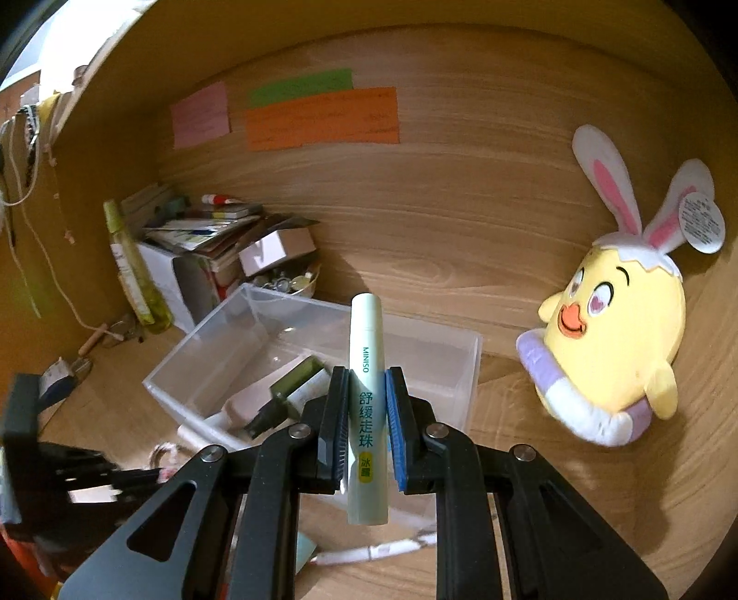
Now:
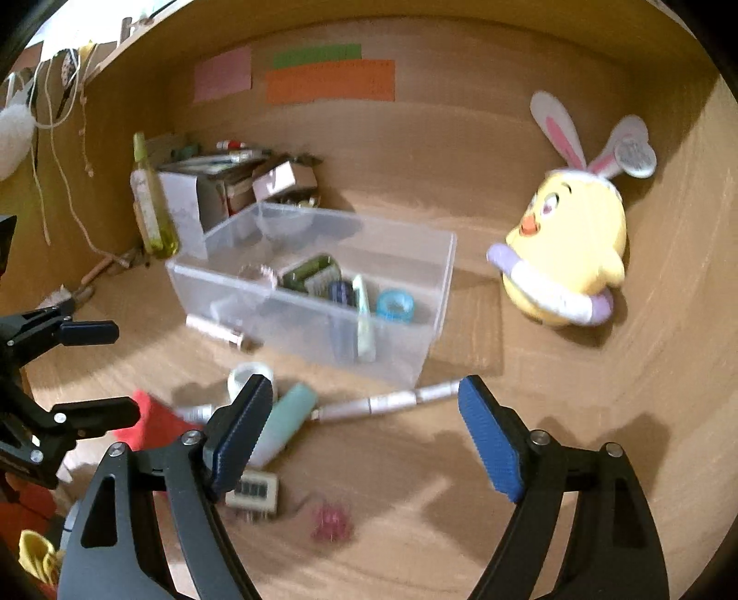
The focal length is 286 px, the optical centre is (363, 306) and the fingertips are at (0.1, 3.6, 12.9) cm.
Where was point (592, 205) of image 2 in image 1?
[652, 302]
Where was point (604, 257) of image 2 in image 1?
[658, 372]
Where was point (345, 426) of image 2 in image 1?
[346, 567]
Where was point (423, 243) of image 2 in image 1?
[441, 336]
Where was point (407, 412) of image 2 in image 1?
[410, 554]
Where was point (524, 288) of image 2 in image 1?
[560, 412]
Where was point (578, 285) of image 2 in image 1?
[621, 402]
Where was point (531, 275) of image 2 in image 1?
[571, 399]
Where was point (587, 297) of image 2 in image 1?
[629, 418]
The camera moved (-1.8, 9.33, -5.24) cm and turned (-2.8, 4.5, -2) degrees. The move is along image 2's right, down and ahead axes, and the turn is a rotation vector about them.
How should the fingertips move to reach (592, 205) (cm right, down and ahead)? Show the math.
In image 1: (652, 302)
Lens distortion: too large to triangulate
Depth ≈ 19.2 cm
Right of the camera ≈ 21.7 cm
Down from the camera ≈ -9.6 cm
From the fingertips = (right, down, depth) - fingertips = (21.7, -9.6, 19.2) - (0.1, 3.6, 12.9) = (21.6, -13.2, 6.3) cm
Is that point where the fingertips would close? no
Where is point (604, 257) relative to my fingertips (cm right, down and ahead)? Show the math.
In image 1: (658, 372)
Lens distortion: too large to triangulate
Depth ≈ 18.8 cm
Right of the camera ≈ 21.9 cm
Down from the camera ≈ -4.5 cm
From the fingertips = (right, down, depth) - fingertips = (21.9, -4.5, 18.8) - (0.1, 3.6, 12.9) = (21.8, -8.1, 5.9) cm
Is that point where the fingertips would close? no
